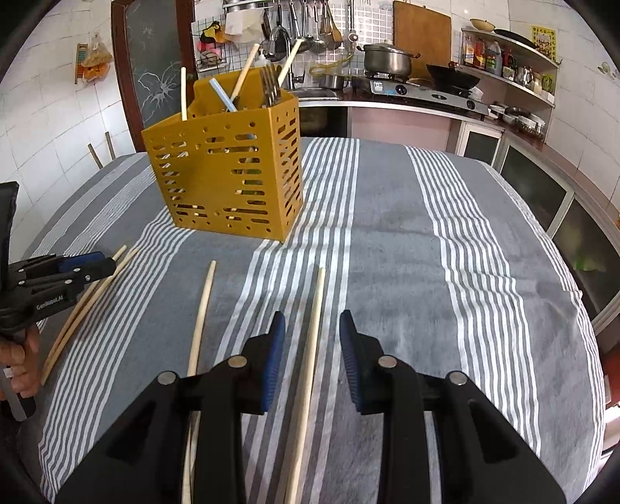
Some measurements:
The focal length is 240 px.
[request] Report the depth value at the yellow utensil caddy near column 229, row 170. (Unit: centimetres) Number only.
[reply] 19.4
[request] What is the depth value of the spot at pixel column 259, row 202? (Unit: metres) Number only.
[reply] 0.215
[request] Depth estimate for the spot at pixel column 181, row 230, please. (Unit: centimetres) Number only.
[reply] 26.2
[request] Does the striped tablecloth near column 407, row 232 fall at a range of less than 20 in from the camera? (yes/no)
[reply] yes
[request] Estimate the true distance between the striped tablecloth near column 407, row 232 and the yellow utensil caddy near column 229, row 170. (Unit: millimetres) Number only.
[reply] 187
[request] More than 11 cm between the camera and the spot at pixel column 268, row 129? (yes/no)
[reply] yes
